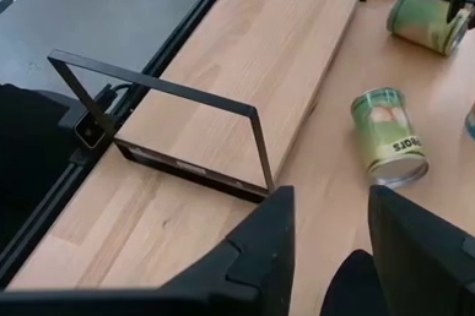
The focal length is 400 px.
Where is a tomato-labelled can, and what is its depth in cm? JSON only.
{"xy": [390, 146], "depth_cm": 41.8}
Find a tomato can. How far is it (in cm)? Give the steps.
Pixel: (417, 23)
Endpoints: (393, 6), (463, 36)
Span in pixels = √((463 − 393)² + (36 − 6)²) = 76 px
True span ≈ 10.7 cm
Depth = focal length × true span / span in pixels = 400 × 10.7 / 76 = 56.3 cm
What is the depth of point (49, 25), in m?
1.894
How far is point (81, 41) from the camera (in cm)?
181.6
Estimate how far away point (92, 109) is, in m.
0.417
